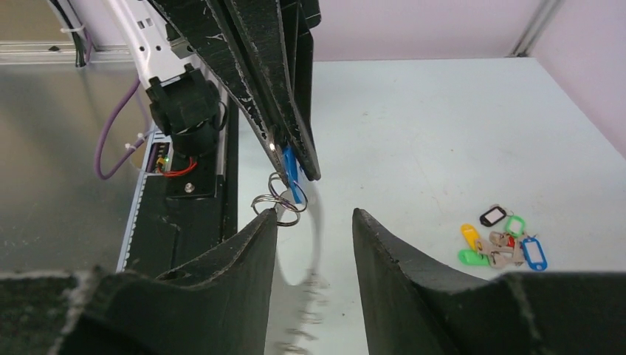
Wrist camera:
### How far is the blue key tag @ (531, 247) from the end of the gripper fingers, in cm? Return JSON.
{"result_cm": 44.2}

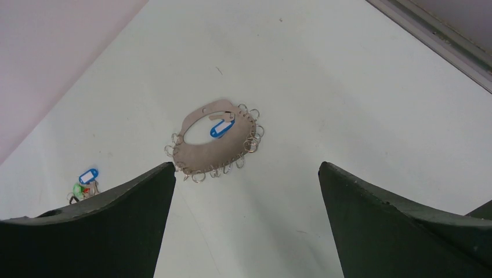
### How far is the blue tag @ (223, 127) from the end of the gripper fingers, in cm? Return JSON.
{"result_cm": 29.1}

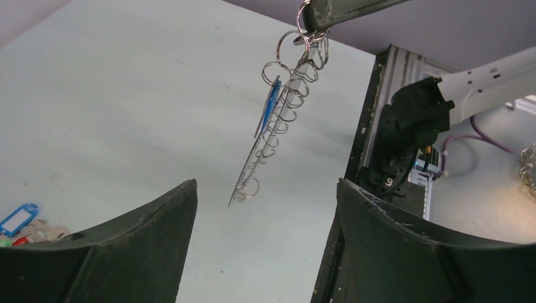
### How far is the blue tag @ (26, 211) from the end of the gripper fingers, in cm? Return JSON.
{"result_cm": 41.4}

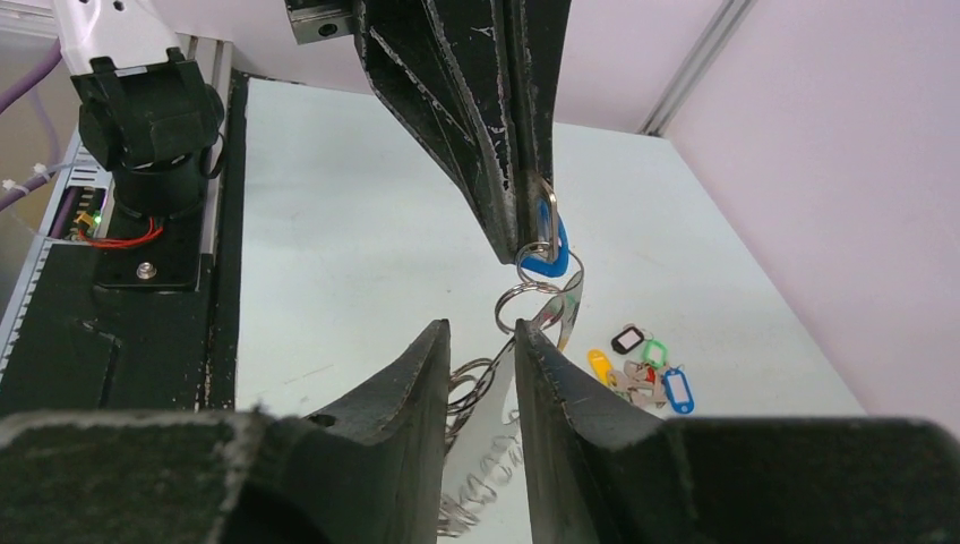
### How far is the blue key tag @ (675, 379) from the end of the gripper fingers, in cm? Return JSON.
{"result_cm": 42.8}

